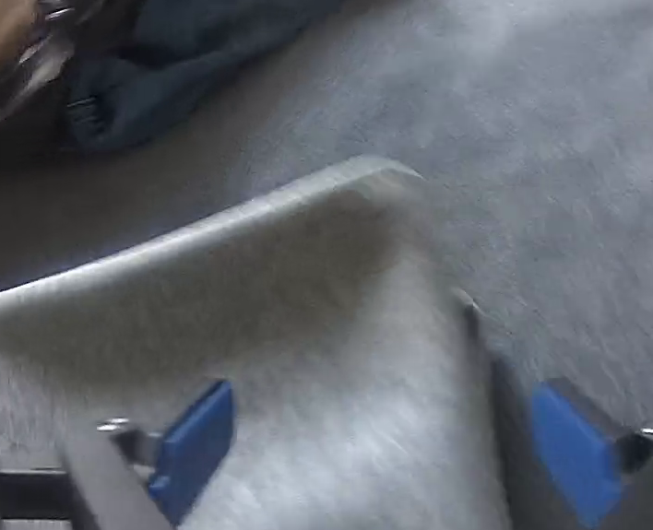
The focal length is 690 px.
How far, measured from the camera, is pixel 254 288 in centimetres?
20.2

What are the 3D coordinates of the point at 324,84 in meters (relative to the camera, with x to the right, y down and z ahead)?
(-0.002, -0.098, 0.365)

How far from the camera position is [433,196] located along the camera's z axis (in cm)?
28.4

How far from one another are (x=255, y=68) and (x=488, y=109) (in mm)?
161

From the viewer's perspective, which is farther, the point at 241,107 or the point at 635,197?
the point at 241,107

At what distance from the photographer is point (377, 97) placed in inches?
13.36

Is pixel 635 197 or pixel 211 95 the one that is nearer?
pixel 635 197

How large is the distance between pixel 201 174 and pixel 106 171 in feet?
0.26

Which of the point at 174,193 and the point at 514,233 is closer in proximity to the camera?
the point at 514,233

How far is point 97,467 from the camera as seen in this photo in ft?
0.28

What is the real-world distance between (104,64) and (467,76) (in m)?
0.21

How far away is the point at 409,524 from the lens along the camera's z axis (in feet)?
0.50

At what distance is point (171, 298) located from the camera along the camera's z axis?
0.21 meters

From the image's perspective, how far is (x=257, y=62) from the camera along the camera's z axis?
15.98 inches

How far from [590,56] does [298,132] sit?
0.15 m

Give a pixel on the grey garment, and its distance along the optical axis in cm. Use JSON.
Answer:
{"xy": [279, 323], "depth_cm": 19.7}

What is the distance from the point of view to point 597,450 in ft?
0.30

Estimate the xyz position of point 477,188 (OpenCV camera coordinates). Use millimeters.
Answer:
(61, -31, 276)
